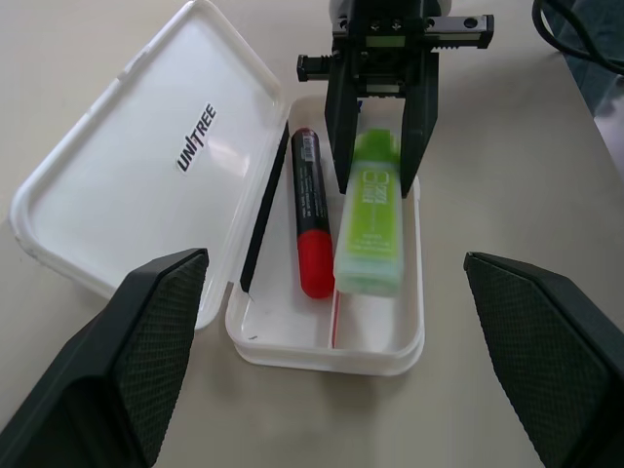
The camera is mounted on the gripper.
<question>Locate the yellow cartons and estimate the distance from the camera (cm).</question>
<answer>I can't spot any yellow cartons.</answer>
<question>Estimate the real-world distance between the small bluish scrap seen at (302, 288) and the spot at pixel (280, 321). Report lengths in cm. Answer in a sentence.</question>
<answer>There isn't a small bluish scrap in this view.</answer>
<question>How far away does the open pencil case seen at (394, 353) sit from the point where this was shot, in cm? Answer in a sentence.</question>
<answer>That's 17 cm.</answer>
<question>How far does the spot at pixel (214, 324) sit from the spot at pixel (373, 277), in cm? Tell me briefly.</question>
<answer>About 10 cm.</answer>
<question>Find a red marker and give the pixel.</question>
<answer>(311, 210)</answer>
